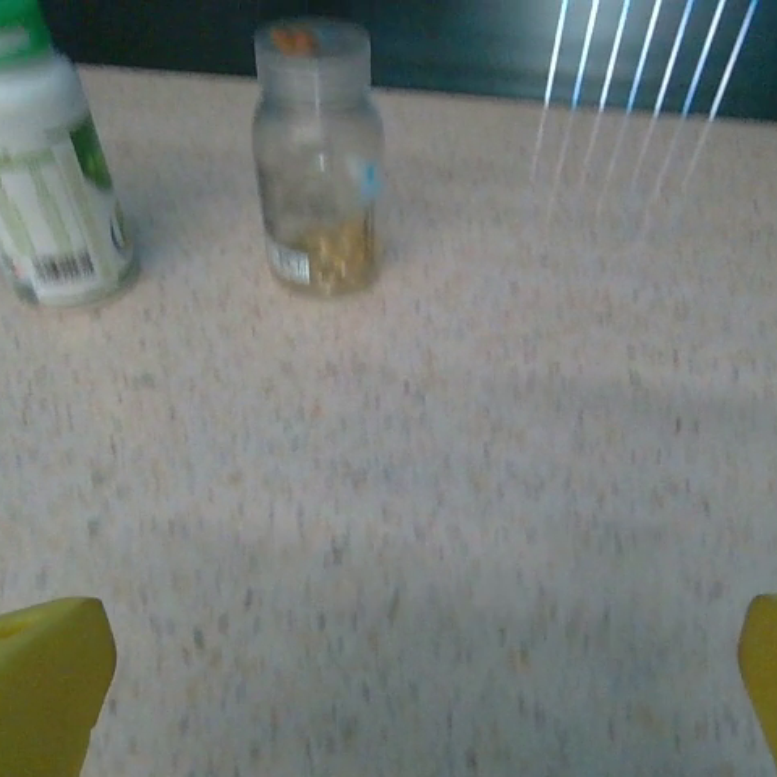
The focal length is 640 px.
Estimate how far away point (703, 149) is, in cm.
38.7
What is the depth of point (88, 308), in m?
0.259
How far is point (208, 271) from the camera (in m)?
0.280
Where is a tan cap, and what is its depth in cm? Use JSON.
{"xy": [313, 72], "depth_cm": 20.8}
